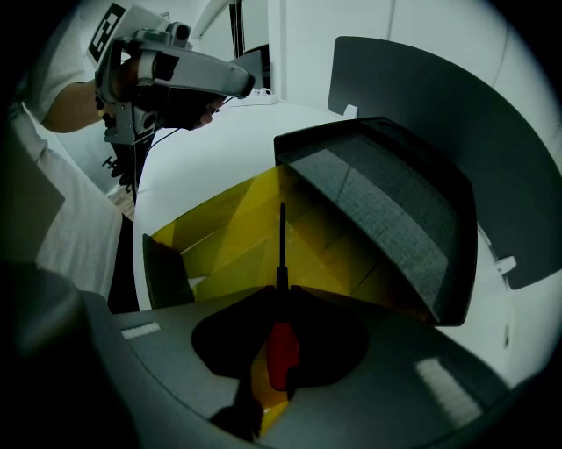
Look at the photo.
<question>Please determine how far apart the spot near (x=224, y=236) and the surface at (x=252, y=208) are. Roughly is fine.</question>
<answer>5 centimetres.</answer>
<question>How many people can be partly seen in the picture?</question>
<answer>One person is partly visible.</answer>
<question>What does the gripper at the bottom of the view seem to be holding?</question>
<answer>A thin tool with a red handle and dark shaft</answer>
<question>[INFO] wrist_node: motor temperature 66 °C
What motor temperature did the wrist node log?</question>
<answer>The wrist node logged a motor temperature of 66 °C.</answer>
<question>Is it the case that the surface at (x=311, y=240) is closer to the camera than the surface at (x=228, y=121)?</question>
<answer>Yes.</answer>
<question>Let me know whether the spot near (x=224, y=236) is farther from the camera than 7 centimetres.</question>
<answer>Yes.</answer>
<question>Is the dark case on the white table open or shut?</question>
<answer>Open</answer>
